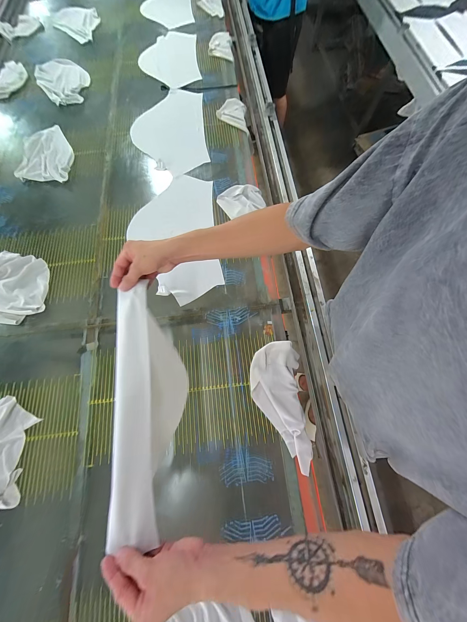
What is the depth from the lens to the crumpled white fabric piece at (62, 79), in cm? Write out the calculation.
Opposite edges: (35, 81), (90, 81)
Physical size across the view ≈ 24.3 cm
Size in the image = 90 - 35 = 55 px
Focal length ≈ 230 px
Depth = focal length * physical size / size in the image = 230 * 24.3 / 55 = 101.6 cm
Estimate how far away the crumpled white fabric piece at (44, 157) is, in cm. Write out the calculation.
Opposite edges: (14, 170), (70, 170)
Physical size across the view ≈ 21.6 cm
Size in the image = 70 - 14 = 56 px
Depth = focal length * physical size / size in the image = 230 * 21.6 / 56 = 88.7 cm
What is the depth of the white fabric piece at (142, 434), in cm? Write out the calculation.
Opposite edges: (146, 280), (132, 547)
Physical size across the view ≈ 56.9 cm
Size in the image = sqrt((146 - 132)^2 + (547 - 280)^2) = 267 px
Depth = focal length * physical size / size in the image = 230 * 56.9 / 267 = 49.0 cm
